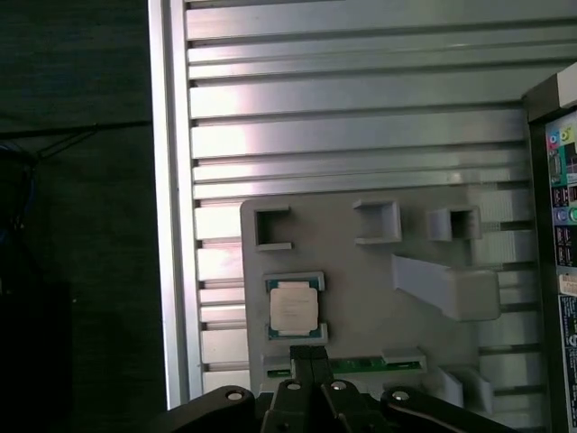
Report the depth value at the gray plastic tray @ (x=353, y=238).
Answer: Estimated at 0.341 m.
